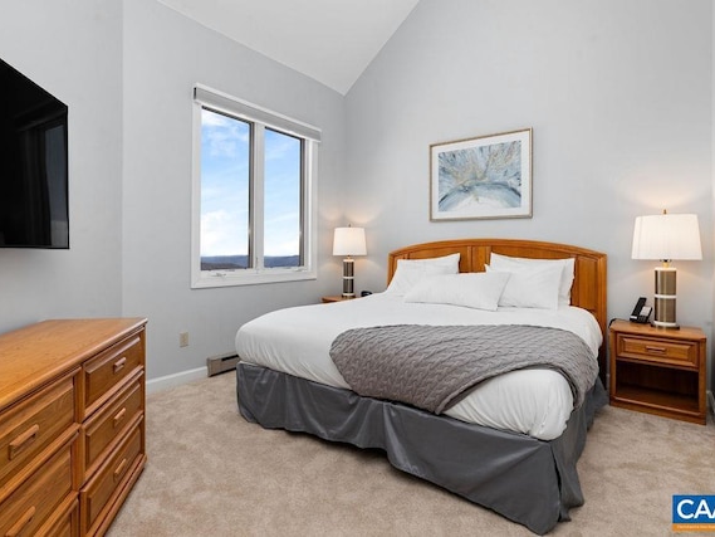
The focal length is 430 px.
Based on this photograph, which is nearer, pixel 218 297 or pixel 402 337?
pixel 402 337

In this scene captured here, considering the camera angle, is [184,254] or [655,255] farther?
[184,254]

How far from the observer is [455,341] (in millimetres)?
2014

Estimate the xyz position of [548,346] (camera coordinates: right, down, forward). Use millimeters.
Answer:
(866, 353, 1943)

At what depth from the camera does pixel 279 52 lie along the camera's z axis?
400 cm

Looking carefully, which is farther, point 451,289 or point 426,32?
point 426,32

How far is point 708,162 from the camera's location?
2.94m

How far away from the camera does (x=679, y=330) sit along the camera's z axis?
9.10 feet

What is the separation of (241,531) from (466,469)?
0.91 meters

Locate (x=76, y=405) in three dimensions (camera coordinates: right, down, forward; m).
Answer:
(-0.93, 0.45, 1.42)

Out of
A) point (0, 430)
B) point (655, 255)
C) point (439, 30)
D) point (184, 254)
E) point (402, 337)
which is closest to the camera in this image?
point (0, 430)

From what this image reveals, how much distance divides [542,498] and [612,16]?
3.45 metres

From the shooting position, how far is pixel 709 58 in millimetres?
2921

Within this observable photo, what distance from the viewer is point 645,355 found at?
2.76 metres

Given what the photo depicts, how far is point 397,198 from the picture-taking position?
14.6 feet

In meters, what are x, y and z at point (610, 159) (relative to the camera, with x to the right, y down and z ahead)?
(1.93, -0.83, 3.28)

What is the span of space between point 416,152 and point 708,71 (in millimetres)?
2266

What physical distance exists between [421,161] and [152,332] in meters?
2.86

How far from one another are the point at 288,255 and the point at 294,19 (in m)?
2.17

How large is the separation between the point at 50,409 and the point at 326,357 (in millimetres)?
1232

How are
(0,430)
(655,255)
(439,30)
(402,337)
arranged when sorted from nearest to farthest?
(0,430) < (402,337) < (655,255) < (439,30)

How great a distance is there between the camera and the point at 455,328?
2311 mm

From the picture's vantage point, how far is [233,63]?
3669 mm
